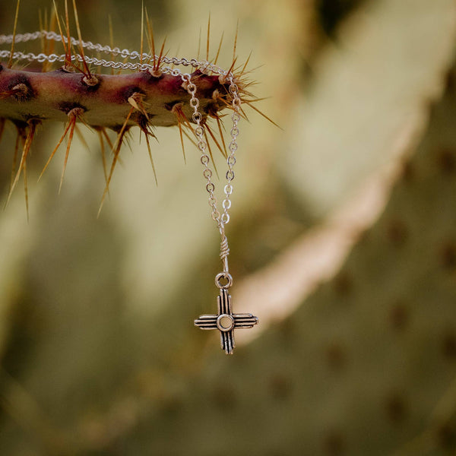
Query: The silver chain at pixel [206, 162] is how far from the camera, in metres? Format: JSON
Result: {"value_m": 0.156}
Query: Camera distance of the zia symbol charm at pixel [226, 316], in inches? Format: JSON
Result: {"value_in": 6.6}
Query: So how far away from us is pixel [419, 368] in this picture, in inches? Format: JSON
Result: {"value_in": 9.8}
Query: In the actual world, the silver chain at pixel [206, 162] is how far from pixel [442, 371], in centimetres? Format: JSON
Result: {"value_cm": 13.5}
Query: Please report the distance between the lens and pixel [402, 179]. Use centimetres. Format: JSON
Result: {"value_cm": 24.9}
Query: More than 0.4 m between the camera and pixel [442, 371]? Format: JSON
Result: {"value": false}
